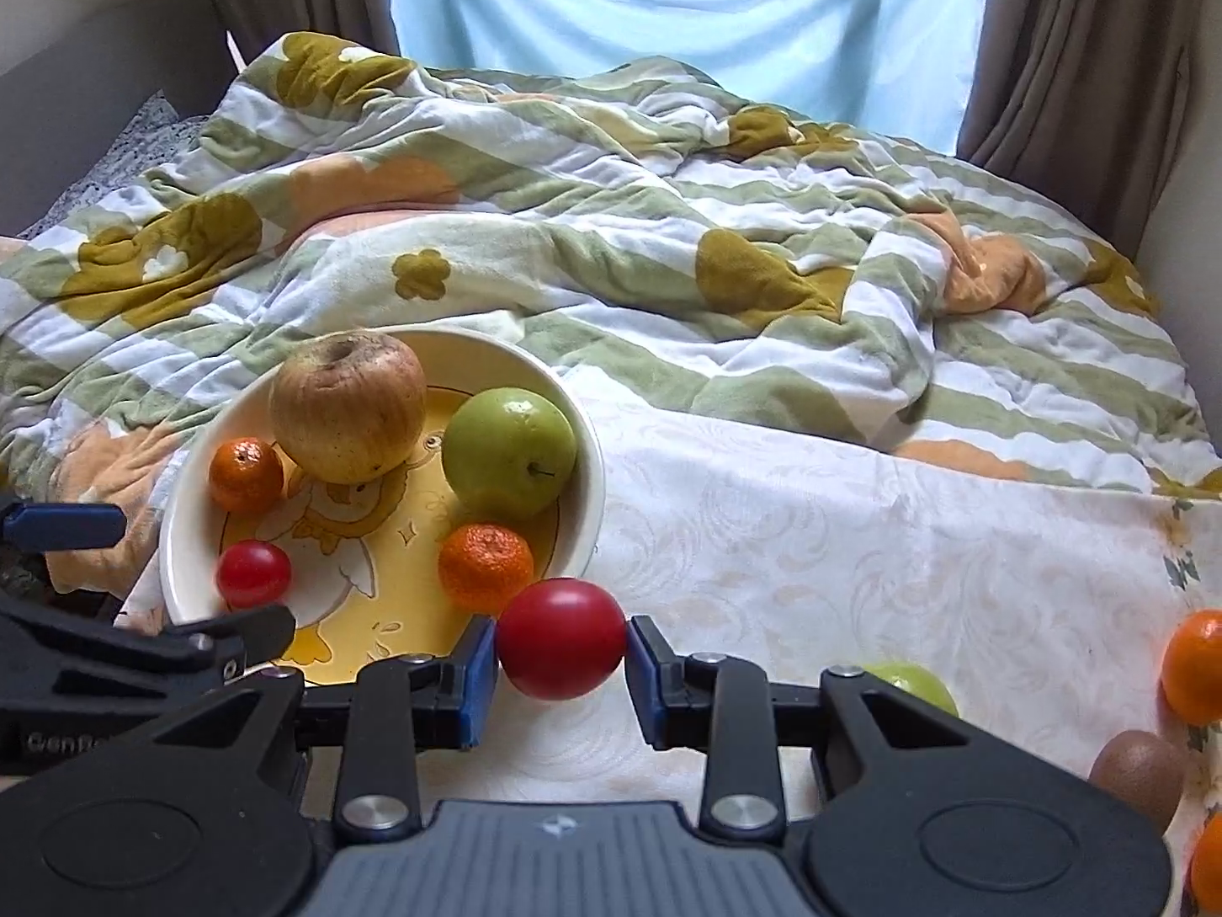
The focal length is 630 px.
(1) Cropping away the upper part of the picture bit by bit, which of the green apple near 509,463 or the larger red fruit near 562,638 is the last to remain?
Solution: The larger red fruit
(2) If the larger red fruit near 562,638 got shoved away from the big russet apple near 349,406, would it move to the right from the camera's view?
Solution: Yes
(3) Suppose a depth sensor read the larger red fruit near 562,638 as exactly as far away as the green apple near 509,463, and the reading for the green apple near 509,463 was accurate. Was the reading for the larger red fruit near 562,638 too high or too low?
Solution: Too high
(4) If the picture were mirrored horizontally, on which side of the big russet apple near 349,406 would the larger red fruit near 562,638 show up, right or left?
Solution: Left
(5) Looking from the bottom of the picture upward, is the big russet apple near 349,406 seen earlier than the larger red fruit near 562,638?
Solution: No
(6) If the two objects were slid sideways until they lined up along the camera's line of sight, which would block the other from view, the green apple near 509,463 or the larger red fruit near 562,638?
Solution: The larger red fruit
